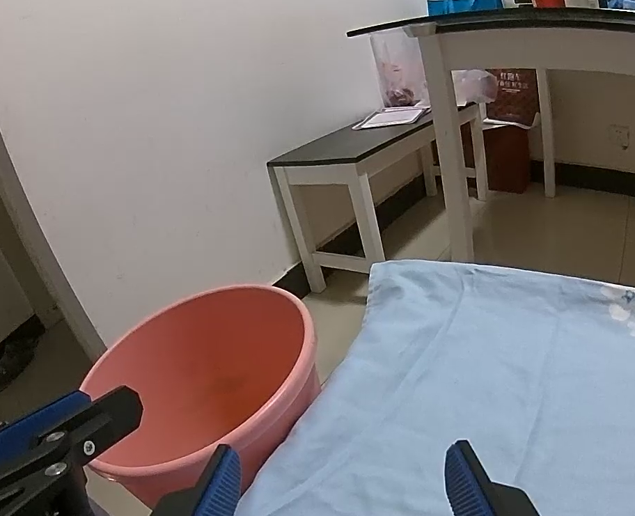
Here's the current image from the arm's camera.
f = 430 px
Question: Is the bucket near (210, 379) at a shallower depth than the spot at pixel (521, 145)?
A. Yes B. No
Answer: A. Yes

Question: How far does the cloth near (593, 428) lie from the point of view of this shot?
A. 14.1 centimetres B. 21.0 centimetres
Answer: B. 21.0 centimetres

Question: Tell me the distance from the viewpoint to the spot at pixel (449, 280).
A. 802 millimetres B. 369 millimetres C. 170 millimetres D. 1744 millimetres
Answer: B. 369 millimetres

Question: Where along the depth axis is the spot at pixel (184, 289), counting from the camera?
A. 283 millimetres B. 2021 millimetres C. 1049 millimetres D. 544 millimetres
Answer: C. 1049 millimetres

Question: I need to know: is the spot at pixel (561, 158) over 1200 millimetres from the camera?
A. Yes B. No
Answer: A. Yes

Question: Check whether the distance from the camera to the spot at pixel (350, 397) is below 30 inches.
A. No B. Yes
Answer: B. Yes

